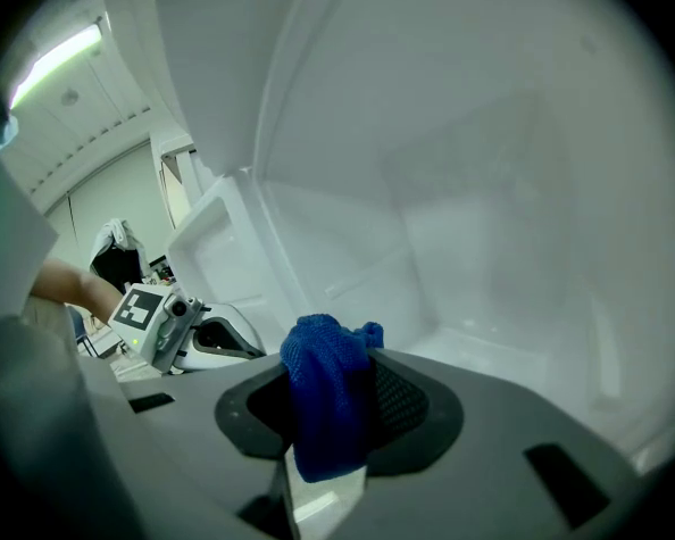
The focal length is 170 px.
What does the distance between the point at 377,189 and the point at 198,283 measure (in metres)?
0.392

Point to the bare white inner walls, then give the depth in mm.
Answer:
(482, 242), 154 mm

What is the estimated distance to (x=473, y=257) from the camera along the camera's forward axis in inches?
6.70

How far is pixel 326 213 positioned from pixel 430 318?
0.230 meters

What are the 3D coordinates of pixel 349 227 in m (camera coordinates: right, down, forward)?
(0.014, -0.051, 0.203)

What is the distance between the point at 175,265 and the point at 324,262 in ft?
1.115

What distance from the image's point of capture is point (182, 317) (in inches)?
6.25

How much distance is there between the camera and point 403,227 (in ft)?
0.754

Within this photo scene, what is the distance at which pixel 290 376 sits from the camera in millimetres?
75

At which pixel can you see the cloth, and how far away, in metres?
(328,395), 0.080 metres

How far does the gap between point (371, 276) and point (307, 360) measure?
15.8cm

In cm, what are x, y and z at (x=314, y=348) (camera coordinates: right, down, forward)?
(-1.2, 4.1, 8.5)

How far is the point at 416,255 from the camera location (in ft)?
0.777

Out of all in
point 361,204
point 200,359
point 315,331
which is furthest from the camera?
point 361,204

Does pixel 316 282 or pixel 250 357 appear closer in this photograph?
pixel 250 357

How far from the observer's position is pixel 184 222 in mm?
213

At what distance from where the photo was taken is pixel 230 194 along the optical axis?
0.170 meters

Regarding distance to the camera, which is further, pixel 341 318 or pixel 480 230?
pixel 341 318

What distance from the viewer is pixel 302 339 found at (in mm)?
88
